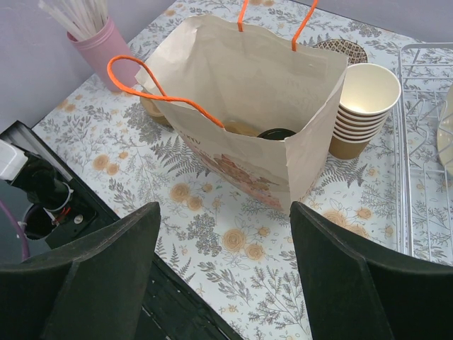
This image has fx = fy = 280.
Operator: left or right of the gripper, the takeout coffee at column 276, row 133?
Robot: The answer is right.
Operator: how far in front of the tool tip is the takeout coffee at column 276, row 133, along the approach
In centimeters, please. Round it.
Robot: The takeout coffee at column 276, row 133: 24 cm.
